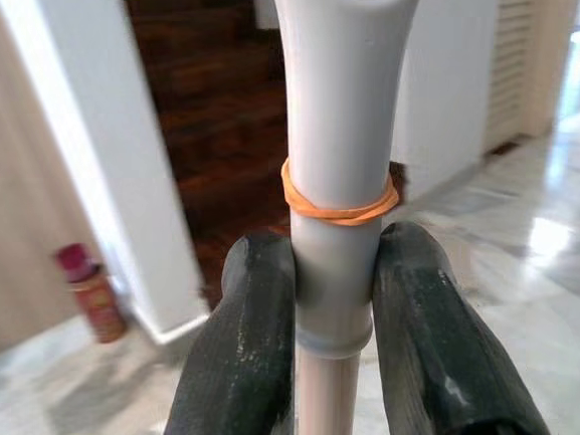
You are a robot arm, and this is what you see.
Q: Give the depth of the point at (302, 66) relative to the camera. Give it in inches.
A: Approximately 2.7 in.
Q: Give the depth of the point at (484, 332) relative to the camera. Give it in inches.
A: Approximately 2.4 in.
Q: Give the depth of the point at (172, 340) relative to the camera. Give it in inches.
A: Approximately 41.1 in.
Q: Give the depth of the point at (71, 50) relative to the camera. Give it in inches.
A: Approximately 30.9 in.
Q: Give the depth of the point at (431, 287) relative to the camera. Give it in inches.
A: Approximately 2.7 in.
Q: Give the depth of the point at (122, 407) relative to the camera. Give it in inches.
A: Approximately 38.6 in.
